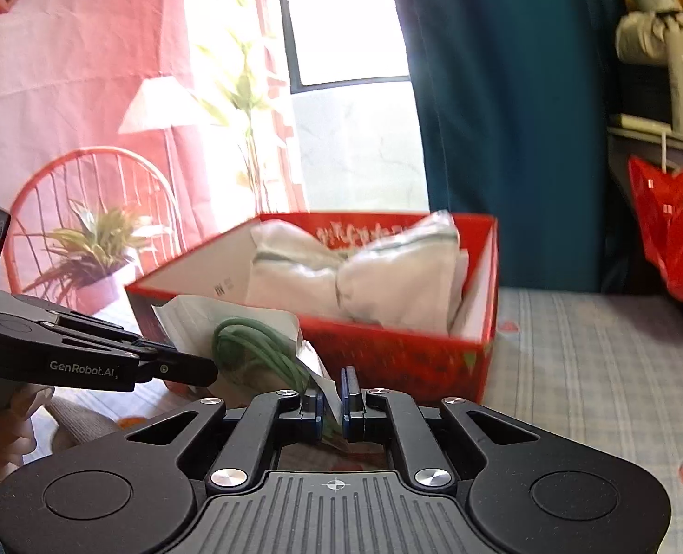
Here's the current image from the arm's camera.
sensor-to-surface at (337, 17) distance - 1.760 m
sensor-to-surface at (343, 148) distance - 2.025 m
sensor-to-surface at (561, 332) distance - 0.350 m
